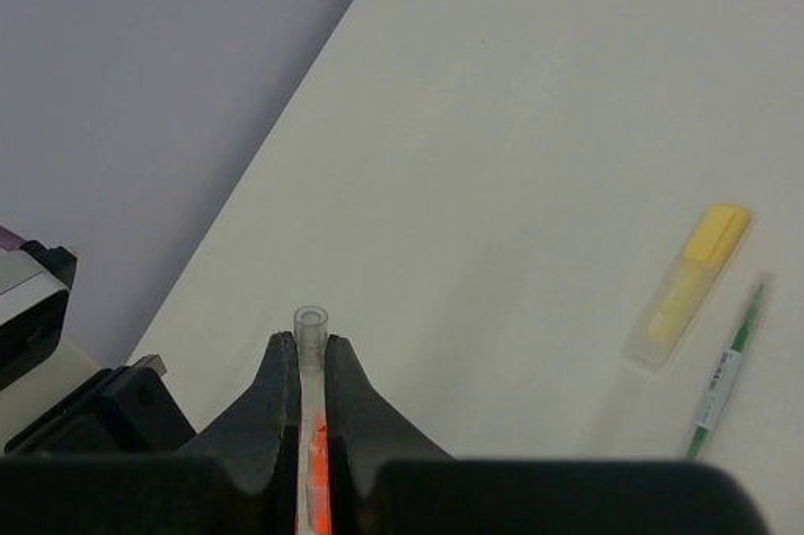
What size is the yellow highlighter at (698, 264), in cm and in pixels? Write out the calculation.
Real span ≈ 11.5 cm
Endpoints: (638, 363), (734, 205)
Span in the image = √((734 − 638)² + (363 − 205)²) = 185 px
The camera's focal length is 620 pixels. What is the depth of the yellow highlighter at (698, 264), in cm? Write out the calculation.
Distance from the camera = focal length × real span / span in the image = 620 × 11.5 / 185 = 38.5 cm
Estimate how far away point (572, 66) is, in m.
0.533
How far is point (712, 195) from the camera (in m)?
0.403
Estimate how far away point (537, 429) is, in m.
0.402
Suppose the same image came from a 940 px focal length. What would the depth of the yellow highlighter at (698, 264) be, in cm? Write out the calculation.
Distance from the camera = focal length × real span / span in the image = 940 × 11.5 / 185 = 58.4 cm
